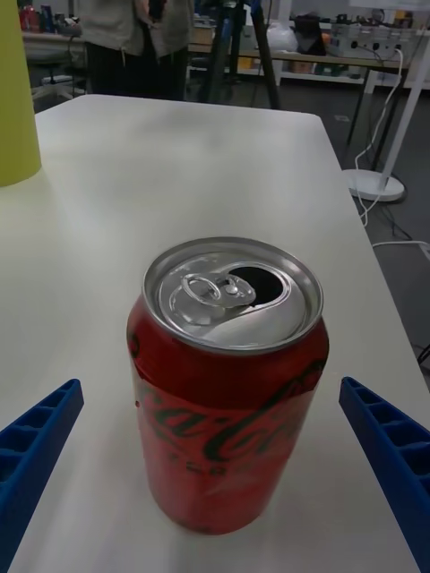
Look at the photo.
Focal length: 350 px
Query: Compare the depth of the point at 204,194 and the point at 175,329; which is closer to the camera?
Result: the point at 175,329
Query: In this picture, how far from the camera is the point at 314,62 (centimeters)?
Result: around 235.6 centimeters
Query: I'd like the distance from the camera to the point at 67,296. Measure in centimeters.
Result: around 28.7 centimeters
